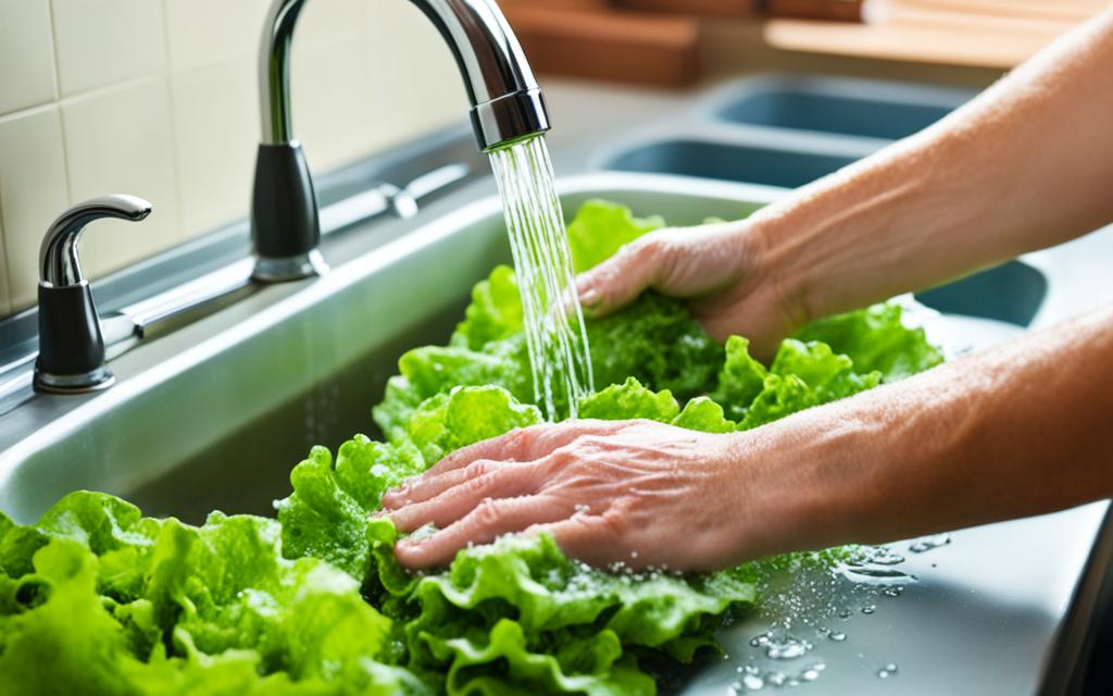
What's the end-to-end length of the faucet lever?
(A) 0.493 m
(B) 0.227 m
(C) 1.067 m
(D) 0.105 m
D
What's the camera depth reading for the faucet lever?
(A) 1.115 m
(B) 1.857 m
A
